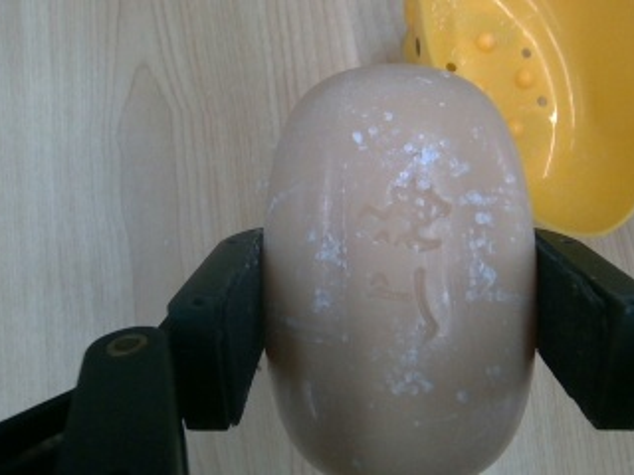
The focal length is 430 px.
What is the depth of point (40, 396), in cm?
16.6
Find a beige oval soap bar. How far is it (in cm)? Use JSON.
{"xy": [399, 258], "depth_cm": 7.6}
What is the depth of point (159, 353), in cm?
6.3
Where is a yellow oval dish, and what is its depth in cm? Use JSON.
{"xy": [555, 54], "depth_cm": 17.6}
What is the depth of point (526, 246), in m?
0.085
